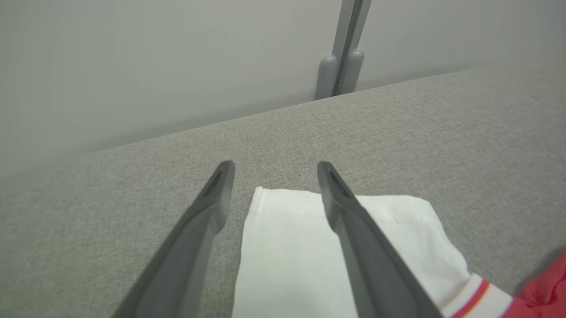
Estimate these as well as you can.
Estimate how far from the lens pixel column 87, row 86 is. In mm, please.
419
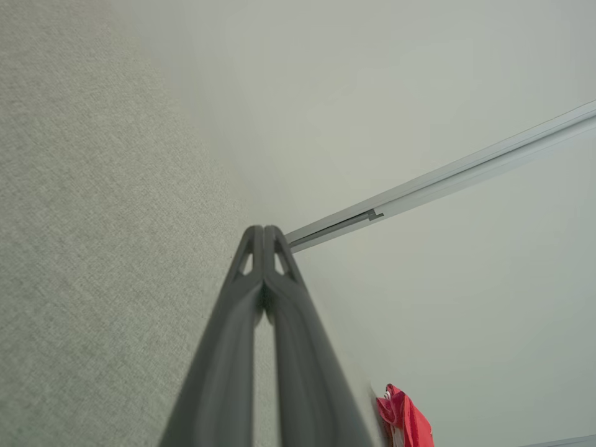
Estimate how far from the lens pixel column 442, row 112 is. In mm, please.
641
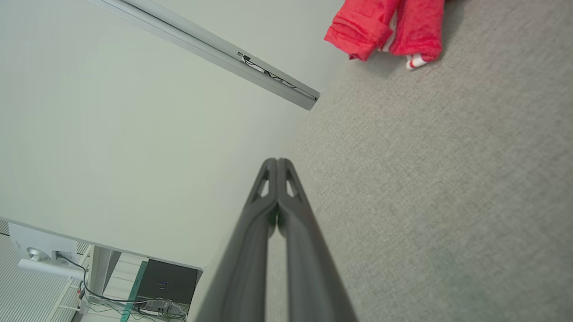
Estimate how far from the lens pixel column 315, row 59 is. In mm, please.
653
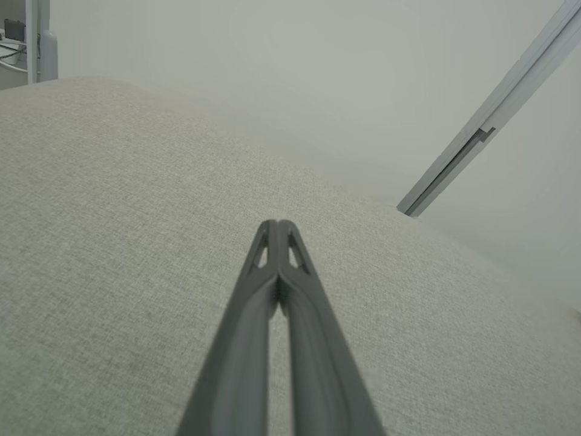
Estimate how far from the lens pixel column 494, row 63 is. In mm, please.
566
